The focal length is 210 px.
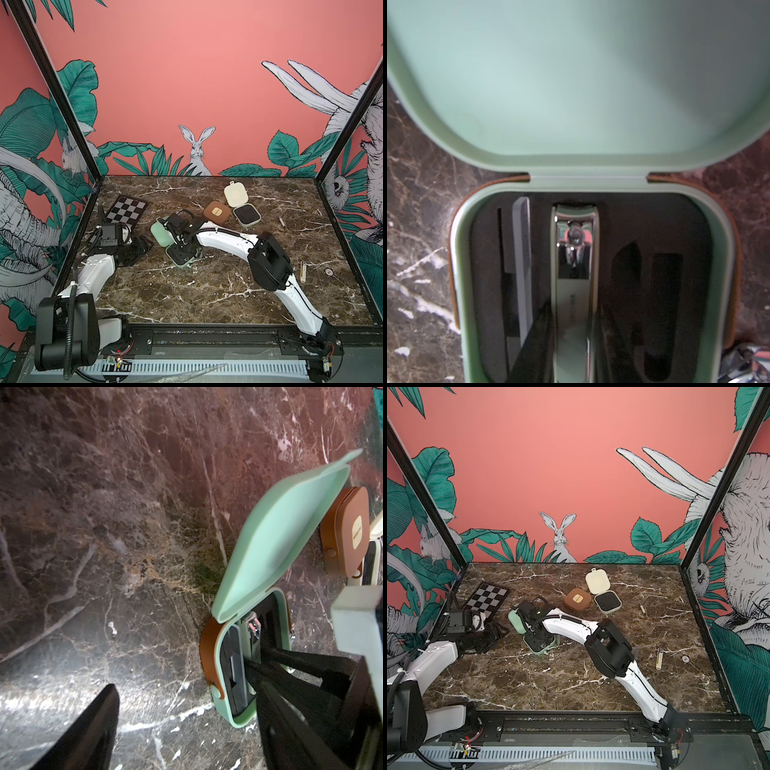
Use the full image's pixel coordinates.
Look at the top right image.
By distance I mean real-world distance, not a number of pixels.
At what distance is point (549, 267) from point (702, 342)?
3.14 inches

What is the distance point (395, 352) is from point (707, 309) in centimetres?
16.5

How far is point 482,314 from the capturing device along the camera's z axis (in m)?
0.098

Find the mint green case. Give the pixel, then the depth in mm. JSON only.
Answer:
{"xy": [721, 264], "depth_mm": 93}

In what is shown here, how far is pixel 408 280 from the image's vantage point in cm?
10.6

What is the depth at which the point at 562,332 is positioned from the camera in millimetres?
87

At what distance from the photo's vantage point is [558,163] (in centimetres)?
7.3

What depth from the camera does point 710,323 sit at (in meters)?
0.098

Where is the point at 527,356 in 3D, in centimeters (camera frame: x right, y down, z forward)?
(-1.6, 4.7, 6.4)

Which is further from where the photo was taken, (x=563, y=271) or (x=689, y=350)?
(x=689, y=350)

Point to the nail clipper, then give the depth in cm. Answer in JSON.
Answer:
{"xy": [573, 298], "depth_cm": 8.4}

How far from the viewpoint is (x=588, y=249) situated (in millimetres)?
80

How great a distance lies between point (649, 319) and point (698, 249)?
0.039 metres

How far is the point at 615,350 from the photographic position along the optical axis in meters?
0.068

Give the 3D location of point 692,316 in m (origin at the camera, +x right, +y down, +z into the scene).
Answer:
(0.053, 0.054, 0.100)

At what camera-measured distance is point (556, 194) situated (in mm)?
87

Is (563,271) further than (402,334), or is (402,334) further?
(402,334)

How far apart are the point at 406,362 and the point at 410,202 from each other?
0.285ft
